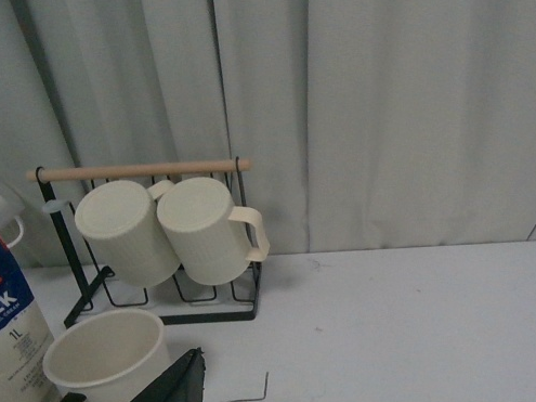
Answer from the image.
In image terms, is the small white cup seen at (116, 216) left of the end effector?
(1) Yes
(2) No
1
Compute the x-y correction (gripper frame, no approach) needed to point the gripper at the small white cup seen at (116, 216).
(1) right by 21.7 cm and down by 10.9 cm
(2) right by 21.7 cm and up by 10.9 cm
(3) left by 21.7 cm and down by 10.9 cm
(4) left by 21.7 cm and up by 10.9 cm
3
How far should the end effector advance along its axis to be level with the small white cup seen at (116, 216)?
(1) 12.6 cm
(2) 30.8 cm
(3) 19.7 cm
2
